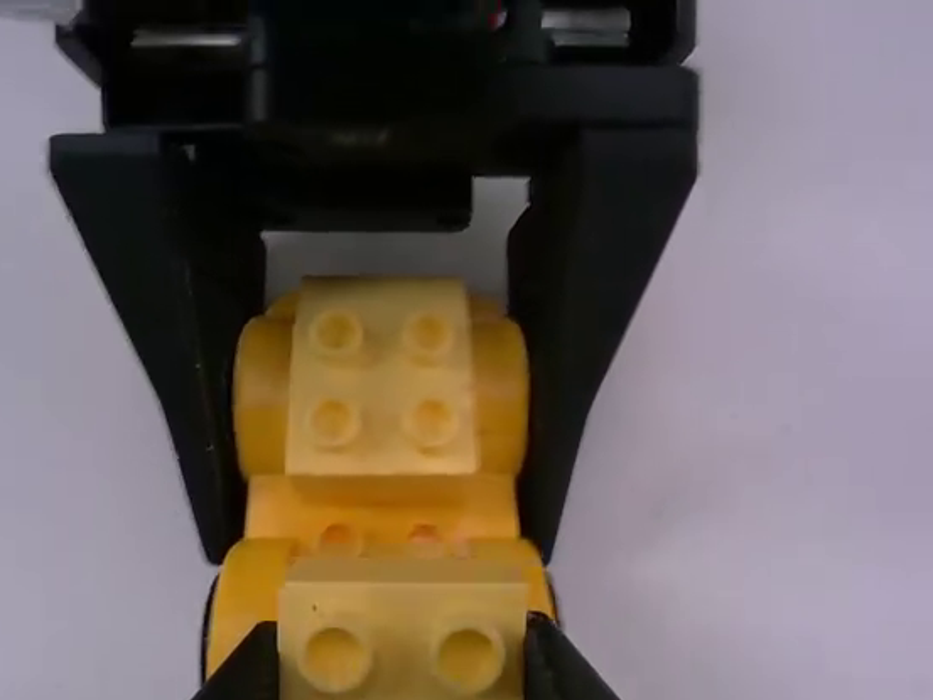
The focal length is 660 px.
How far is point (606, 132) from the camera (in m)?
0.095
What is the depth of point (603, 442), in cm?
15.2
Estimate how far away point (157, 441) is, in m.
0.154
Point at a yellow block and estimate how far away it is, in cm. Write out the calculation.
Pixel: (380, 371)
Endpoints: (289, 377), (471, 377)
Span in pixels = 471 − 289 = 182 px
Physical span ≈ 3.1 cm
Depth = focal length × physical span ÷ span in pixels = 660 × 3.1 ÷ 182 = 11.2 cm
